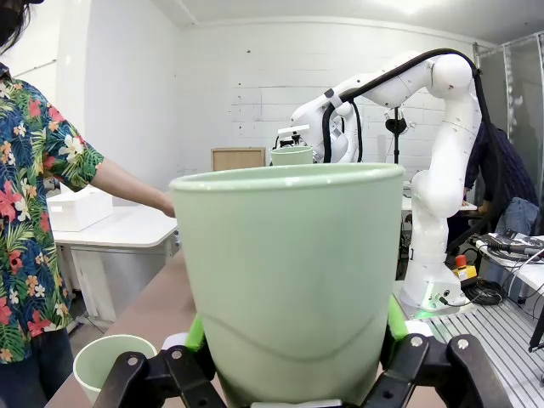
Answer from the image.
depth from camera for the point at (404, 303)
Report lengths in inches.
33.9 inches.

Is the point at (531, 246) nearer to the point the photo was taken from than the point at (22, 347)? True or false?
false

The point at (258, 217) — depth (inches)?
Somewhere near 2.8 inches.

What's the z-distance of the point at (156, 308) from the camera (inches)?
Approximately 24.7 inches.

What distance is the point at (122, 124) from the camera at (inches)?
That's 85.5 inches.

